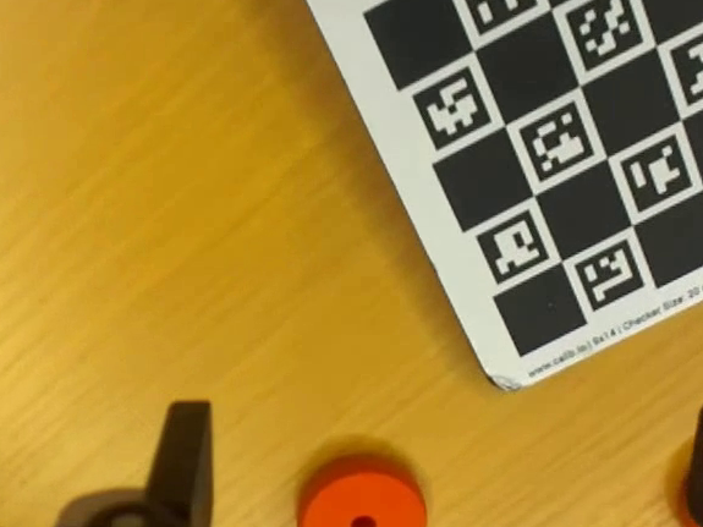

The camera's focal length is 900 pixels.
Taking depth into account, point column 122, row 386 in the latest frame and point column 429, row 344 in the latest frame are 8.5 centimetres apart.
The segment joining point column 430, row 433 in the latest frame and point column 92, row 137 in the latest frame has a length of 12.3 centimetres.
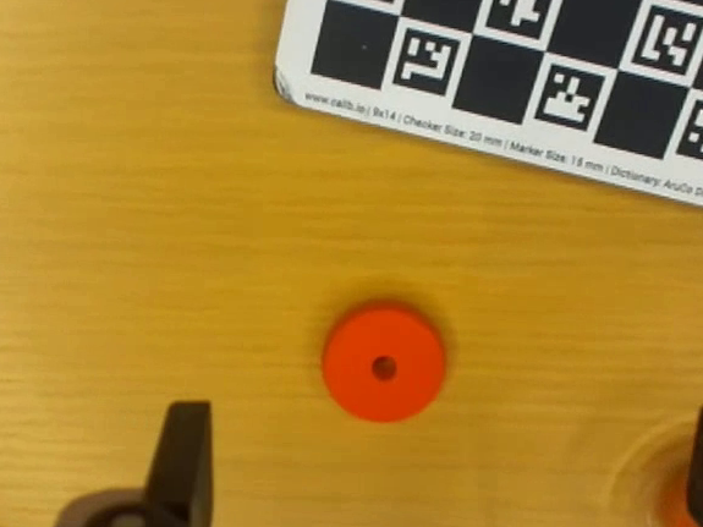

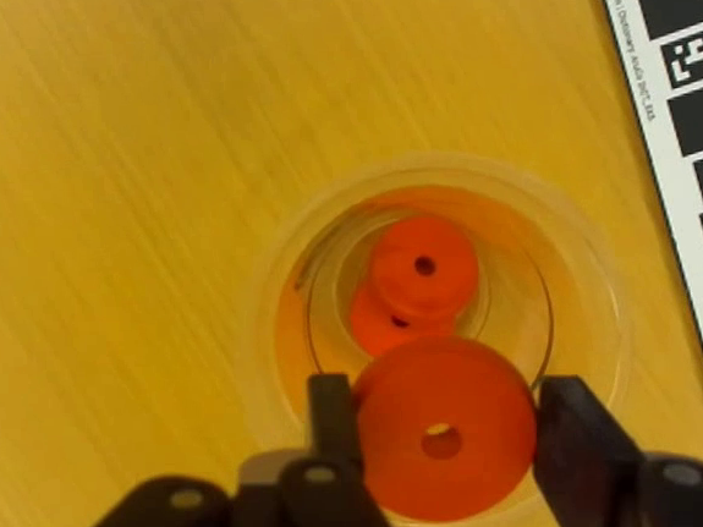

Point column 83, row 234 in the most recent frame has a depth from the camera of 32.8 centimetres.
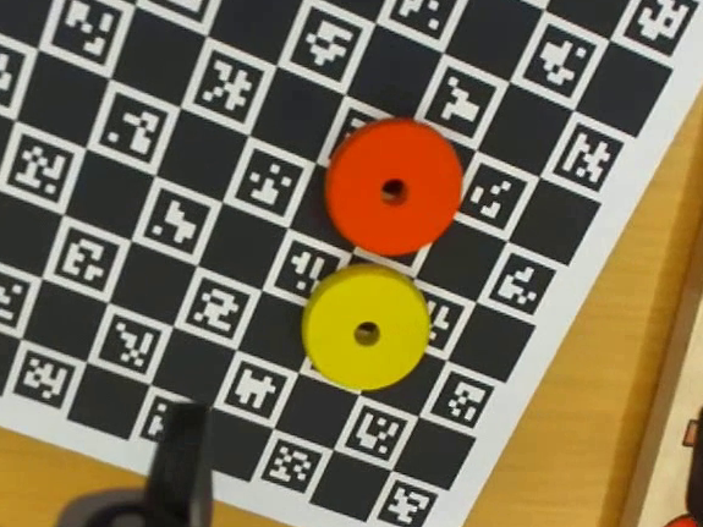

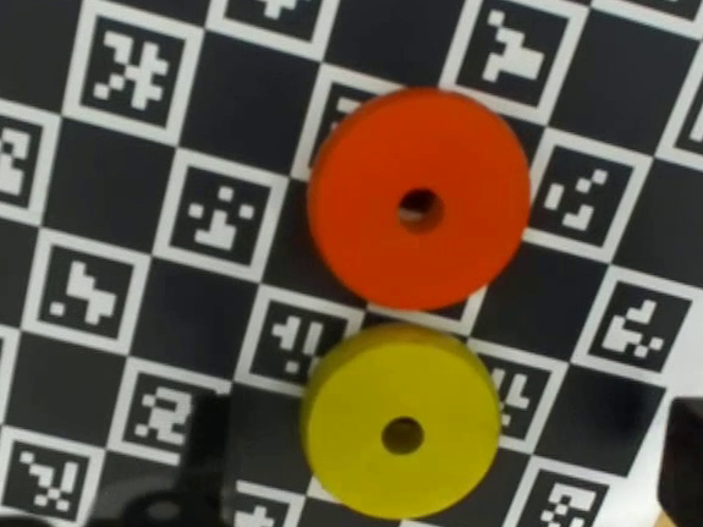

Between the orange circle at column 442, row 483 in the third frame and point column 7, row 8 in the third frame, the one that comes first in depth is the orange circle at column 442, row 483 in the third frame.
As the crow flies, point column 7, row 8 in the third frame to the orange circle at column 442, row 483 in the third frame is 24.7 centimetres.
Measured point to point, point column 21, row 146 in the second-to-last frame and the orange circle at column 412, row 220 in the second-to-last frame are 10.9 centimetres apart.
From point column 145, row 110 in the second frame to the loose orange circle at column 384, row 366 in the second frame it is 10.4 centimetres.
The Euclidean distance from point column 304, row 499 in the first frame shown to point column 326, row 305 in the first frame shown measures 5.7 centimetres.
